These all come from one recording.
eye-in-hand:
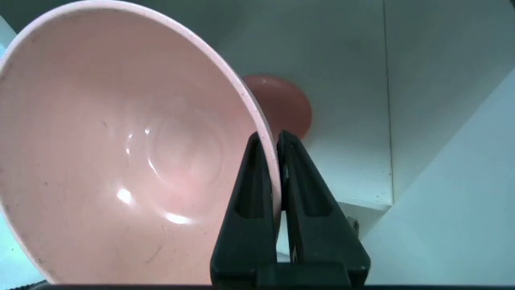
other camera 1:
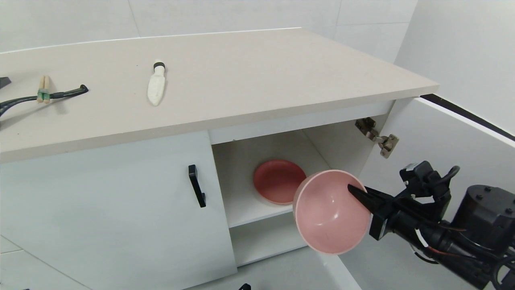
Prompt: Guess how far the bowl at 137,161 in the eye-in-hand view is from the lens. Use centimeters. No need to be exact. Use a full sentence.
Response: The photo places the bowl at 137,161 in the eye-in-hand view at a depth of 16 centimeters.

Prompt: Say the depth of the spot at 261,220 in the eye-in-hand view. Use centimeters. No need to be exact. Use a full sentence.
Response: The spot at 261,220 in the eye-in-hand view appears at a camera distance of 7 centimeters.

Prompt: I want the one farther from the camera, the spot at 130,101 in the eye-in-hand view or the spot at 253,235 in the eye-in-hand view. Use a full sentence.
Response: Between the spot at 130,101 in the eye-in-hand view and the spot at 253,235 in the eye-in-hand view, the object deeper in the scene is the spot at 130,101 in the eye-in-hand view.

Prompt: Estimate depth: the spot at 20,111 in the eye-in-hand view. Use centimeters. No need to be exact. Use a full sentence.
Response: The distance from the camera to the spot at 20,111 in the eye-in-hand view is 13 centimeters.

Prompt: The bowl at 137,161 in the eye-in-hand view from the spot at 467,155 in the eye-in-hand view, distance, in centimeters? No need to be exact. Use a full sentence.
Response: A straight line from the bowl at 137,161 in the eye-in-hand view to the spot at 467,155 in the eye-in-hand view would be 21 centimeters long.

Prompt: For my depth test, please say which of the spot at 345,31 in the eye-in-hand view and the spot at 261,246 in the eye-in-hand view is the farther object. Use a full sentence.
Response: Of the two, the spot at 345,31 in the eye-in-hand view and the spot at 261,246 in the eye-in-hand view, the farther is the spot at 345,31 in the eye-in-hand view.

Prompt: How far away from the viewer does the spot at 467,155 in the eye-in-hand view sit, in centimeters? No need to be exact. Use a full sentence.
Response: Measured from the camera, the spot at 467,155 in the eye-in-hand view is 16 centimeters away.

